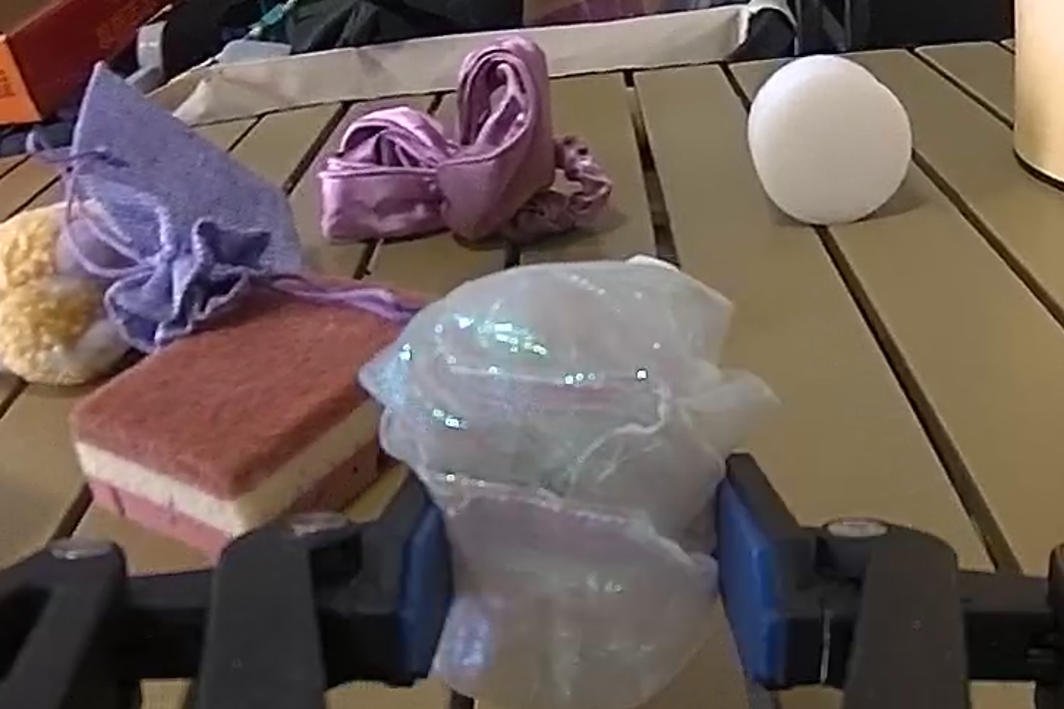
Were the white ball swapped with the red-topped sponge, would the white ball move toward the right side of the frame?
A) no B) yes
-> A) no
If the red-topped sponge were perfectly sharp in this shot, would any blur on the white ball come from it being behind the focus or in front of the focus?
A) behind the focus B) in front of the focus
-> A) behind the focus
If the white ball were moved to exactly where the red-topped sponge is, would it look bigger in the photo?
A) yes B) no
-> A) yes
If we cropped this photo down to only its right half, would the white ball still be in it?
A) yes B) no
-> A) yes
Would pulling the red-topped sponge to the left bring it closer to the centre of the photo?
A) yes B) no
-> B) no
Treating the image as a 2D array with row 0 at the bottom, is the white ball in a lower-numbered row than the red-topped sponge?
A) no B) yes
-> A) no
